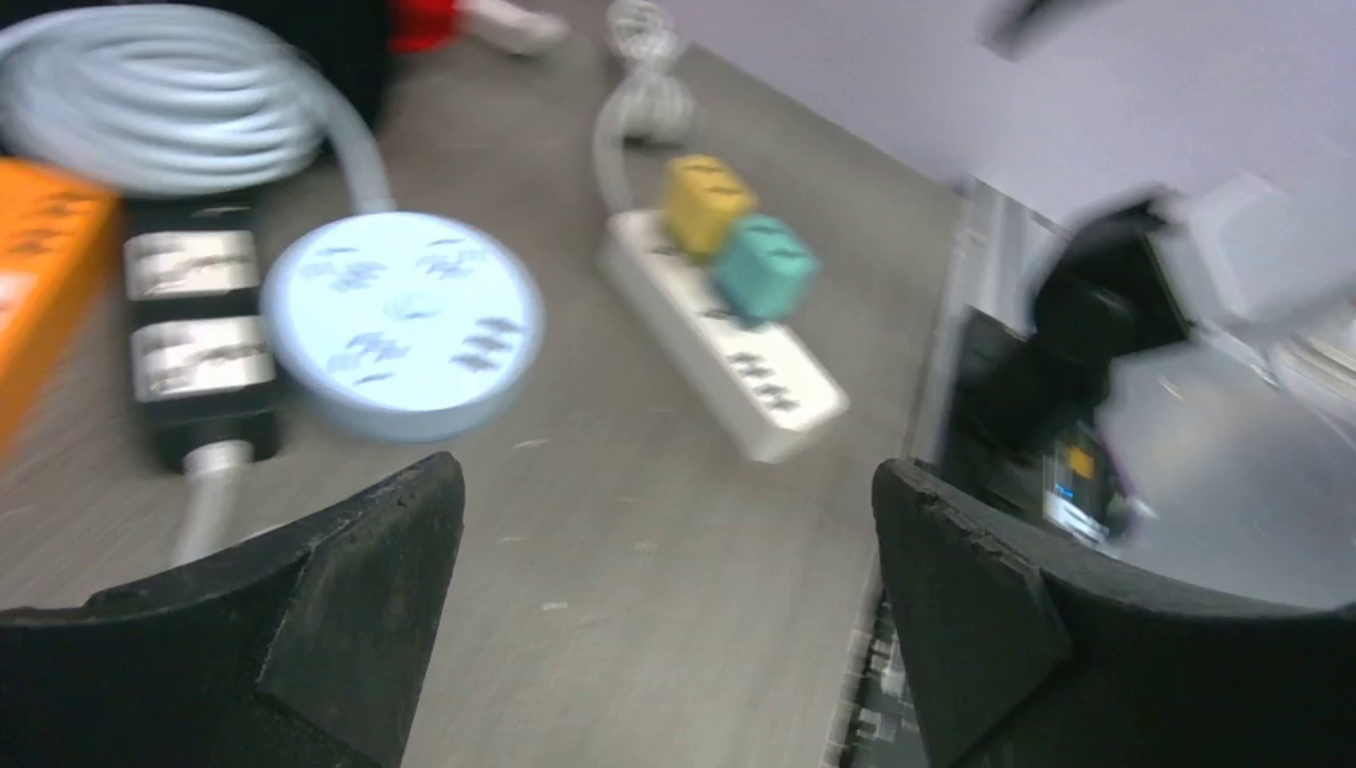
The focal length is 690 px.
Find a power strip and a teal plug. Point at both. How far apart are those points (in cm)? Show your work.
Power strip: pixel (769, 391), depth ≈ 34.6 cm
Teal plug: pixel (765, 268), depth ≈ 34.0 cm
Gap in the image plane ≈ 6.1 cm
Depth gap = 34.6 - 34.0 = 0.6 cm
Distance = √(gap in the image plane² + depth gap²) = √(6.1² + 0.6²) = 6.1 cm
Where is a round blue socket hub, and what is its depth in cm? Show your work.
Location: (402, 303)
Edge pixels: (269, 327), (541, 327)
Size in the image = 541 - 269 = 272 px
Physical size ≈ 11.1 cm
Depth = focal length × physical size / size in the image = 690 × 11.1 / 272 = 28.2 cm
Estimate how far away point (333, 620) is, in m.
0.092
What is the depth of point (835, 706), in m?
0.292
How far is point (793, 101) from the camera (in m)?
0.619
